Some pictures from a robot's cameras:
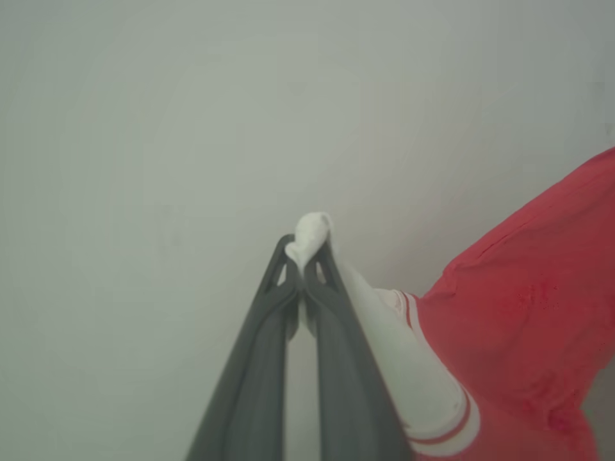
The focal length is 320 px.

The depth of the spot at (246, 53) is 273 mm.
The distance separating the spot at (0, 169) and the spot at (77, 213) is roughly 64 mm.
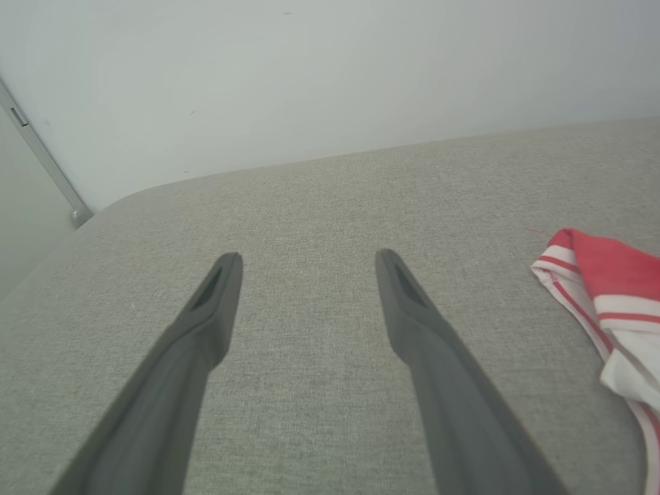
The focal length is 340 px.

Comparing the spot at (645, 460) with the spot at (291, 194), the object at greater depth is the spot at (291, 194).
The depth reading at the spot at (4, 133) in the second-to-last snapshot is 240 mm.
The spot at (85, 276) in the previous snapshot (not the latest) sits 294 mm from the camera.
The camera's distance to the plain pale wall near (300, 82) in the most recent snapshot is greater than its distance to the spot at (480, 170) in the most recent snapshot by 233 mm.
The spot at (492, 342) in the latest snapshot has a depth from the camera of 184 mm.
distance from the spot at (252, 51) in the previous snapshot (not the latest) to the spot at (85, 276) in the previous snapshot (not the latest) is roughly 259 mm
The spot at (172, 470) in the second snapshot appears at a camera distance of 65 mm.
